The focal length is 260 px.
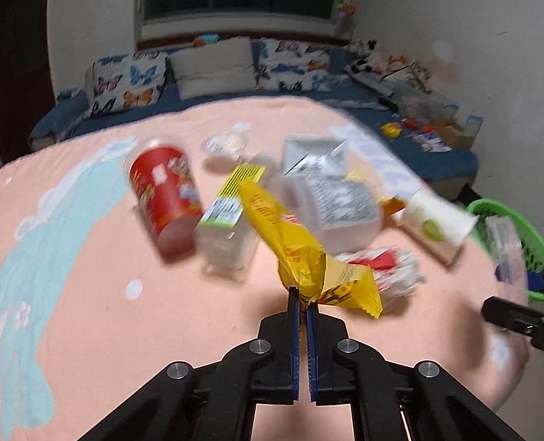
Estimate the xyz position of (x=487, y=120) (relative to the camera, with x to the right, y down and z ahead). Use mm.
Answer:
(1344, -670, 1158)

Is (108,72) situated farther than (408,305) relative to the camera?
Yes

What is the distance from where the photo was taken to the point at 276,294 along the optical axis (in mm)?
235

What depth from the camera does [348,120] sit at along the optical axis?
0.58 metres

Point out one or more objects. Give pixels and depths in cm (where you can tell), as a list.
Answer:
- red snack can (167, 200): 23.7 cm
- yellow snack wrapper (295, 247)
- yellow-green label (227, 217): 22.5 cm
- tabletop (86, 281): 23.0 cm

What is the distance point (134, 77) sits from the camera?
56.65 inches

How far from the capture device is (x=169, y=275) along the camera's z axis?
244 millimetres

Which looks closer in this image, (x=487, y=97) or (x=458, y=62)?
(x=487, y=97)

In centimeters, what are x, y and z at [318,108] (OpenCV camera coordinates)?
(11.0, -27.8, 59.8)

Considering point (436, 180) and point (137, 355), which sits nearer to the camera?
point (137, 355)

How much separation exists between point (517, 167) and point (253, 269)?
1.70 meters

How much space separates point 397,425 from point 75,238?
1.219 ft

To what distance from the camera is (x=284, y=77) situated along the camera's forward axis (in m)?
1.79

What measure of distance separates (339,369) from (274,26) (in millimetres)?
2989

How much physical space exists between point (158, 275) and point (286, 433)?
0.607 feet

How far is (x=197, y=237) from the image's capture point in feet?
0.75

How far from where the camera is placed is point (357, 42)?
1923 mm

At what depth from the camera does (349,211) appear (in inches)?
8.73
